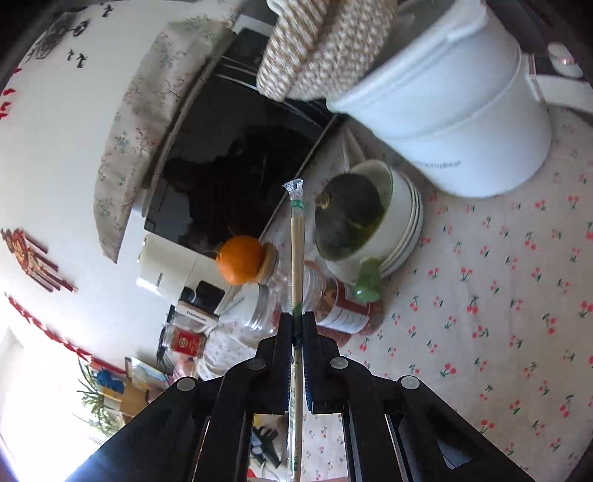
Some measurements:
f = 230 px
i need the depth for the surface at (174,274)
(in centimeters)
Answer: 52.4 cm
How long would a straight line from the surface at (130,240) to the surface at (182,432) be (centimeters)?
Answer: 93.4 cm
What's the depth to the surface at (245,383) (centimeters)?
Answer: 6.6 cm
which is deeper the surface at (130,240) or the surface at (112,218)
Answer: the surface at (130,240)
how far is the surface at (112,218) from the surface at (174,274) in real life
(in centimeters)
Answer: 23.2 cm
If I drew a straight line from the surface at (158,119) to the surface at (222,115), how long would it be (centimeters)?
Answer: 11.6 cm
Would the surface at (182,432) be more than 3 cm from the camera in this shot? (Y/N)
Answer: Y
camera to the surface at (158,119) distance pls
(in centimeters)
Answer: 28.2 cm
